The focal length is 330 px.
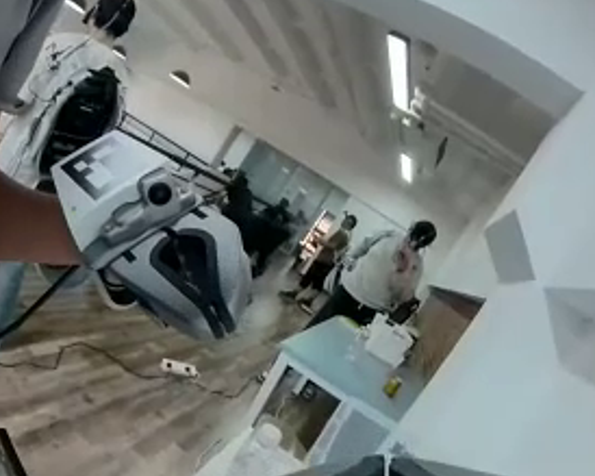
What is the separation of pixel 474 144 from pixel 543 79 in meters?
2.30

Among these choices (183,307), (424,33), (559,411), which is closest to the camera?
(183,307)

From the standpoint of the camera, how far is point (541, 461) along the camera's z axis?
0.46 metres

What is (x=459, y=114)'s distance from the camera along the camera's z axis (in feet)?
9.01

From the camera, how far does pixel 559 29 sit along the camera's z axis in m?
0.80

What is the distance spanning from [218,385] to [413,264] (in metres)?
1.67

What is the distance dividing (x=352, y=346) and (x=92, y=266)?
71.81 inches

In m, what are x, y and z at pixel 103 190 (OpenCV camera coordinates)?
(-0.152, -0.041, 0.256)

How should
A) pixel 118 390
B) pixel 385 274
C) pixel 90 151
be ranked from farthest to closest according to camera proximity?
1. pixel 385 274
2. pixel 118 390
3. pixel 90 151

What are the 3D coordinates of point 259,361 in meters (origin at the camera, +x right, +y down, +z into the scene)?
(-0.358, 1.048, 2.742)

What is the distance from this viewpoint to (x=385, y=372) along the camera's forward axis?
5.658 ft

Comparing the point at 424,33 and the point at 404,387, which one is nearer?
the point at 424,33

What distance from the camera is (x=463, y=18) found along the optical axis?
907 mm

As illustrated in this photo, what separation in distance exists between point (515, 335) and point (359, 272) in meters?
1.77

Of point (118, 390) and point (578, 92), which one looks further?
point (118, 390)

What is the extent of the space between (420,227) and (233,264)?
95.35 inches

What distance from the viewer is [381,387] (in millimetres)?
1499

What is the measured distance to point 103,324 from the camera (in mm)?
2075

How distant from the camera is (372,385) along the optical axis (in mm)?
1475

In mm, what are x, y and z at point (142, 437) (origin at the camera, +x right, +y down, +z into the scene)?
(-792, 901, 1380)

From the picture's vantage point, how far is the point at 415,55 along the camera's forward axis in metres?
2.71

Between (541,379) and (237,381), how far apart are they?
2.08 metres

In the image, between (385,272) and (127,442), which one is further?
(385,272)
